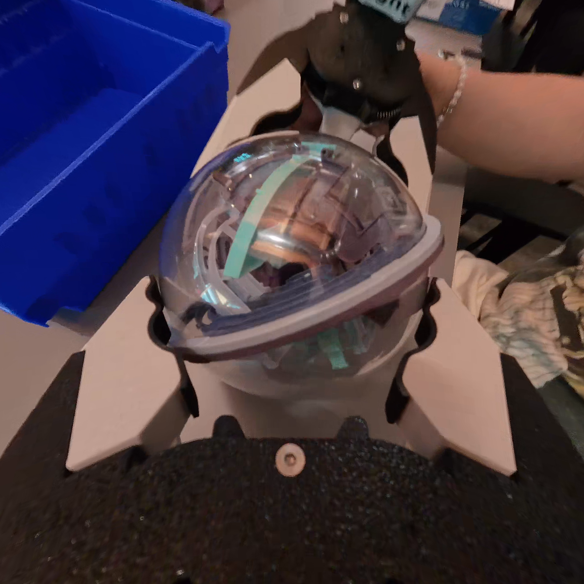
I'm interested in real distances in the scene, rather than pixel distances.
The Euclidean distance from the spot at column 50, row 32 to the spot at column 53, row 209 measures 278 millimetres.
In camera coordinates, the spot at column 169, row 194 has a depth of 255 millimetres.
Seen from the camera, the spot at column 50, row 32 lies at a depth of 261 millimetres.
